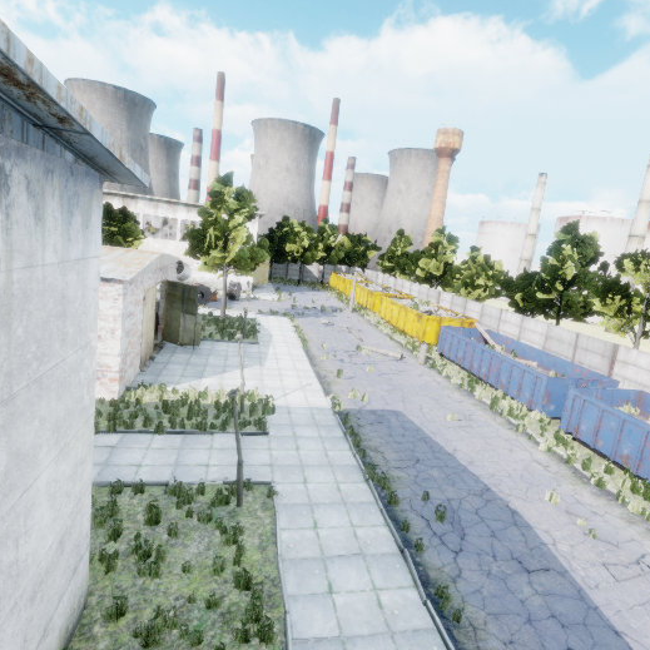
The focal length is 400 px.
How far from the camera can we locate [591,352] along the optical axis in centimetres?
2541

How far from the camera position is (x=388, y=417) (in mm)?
18377

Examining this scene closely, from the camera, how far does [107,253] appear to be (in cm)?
1949

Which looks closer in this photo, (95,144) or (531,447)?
(95,144)

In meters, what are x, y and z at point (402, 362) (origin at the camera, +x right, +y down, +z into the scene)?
(5.43, 2.57, 27.82)

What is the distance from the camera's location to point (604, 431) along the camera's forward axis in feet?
54.8

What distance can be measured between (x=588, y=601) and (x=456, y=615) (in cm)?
353

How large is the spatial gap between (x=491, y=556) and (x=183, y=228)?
7368 cm

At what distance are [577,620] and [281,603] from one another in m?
6.52

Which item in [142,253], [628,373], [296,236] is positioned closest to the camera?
[142,253]

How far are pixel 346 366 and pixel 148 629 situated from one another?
18813 millimetres

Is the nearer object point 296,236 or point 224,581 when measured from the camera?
point 224,581

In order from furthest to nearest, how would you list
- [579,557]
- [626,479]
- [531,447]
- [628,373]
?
1. [628,373]
2. [531,447]
3. [626,479]
4. [579,557]

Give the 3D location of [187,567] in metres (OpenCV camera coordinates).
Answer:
(-2.95, 5.21, 8.96)

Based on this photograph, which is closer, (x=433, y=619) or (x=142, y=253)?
(x=433, y=619)

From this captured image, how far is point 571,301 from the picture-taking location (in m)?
31.2

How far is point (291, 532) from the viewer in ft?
34.7

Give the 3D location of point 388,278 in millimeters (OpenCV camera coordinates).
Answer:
(10096, -7354, 62352)

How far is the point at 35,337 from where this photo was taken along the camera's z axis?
4.92m

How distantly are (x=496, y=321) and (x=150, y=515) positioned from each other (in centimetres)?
3242

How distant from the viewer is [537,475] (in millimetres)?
14859

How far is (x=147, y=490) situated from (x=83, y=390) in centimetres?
614

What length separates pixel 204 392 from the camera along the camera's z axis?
17789 mm
